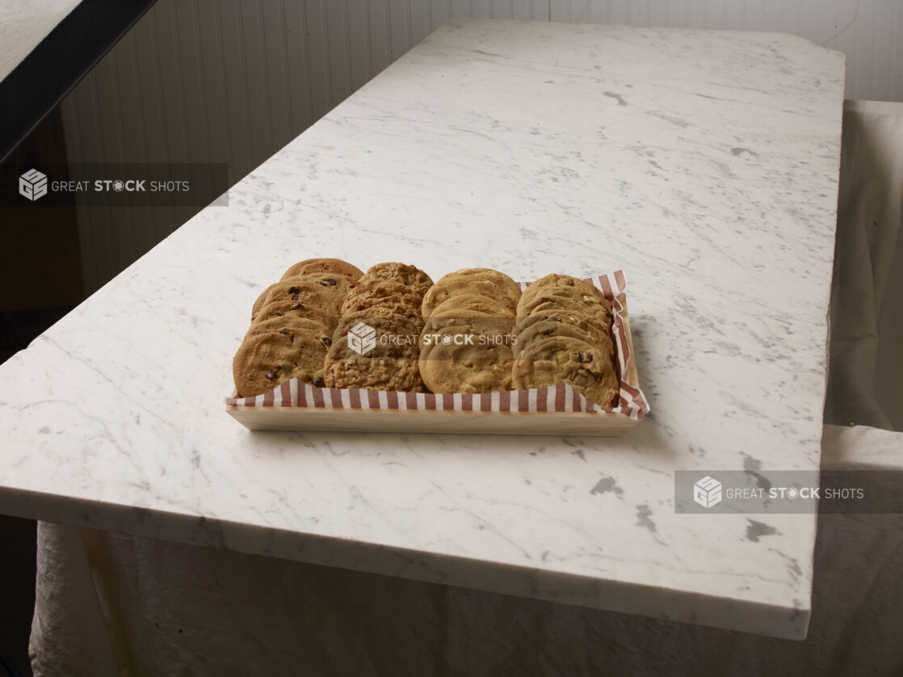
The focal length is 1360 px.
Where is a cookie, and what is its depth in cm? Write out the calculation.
Location: (568, 368)
Opposite edges: (518, 359), (617, 380)
Apparent size = √((617 - 518)² + (380 - 359)²) = 101 px
Real size ≈ 7.9 cm
Distance = focal length × real size / apparent size = 1360 × 7.9 / 101 = 106.4 cm
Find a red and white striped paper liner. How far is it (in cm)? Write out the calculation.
Location: (482, 400)
Opposite edges: (229, 404), (627, 367)
Apparent size = √((627 - 229)² + (404 - 367)²) = 400 px
Real size ≈ 30.6 cm
Distance = focal length × real size / apparent size = 1360 × 30.6 / 400 = 104.0 cm
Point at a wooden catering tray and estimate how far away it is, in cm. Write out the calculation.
Location: (460, 408)
Opposite edges: (240, 422), (637, 383)
Apparent size = √((637 - 240)² + (422 - 383)²) = 399 px
Real size ≈ 30.7 cm
Distance = focal length × real size / apparent size = 1360 × 30.7 / 399 = 104.6 cm
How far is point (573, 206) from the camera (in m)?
1.460
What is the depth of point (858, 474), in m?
1.141
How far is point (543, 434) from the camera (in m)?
1.061
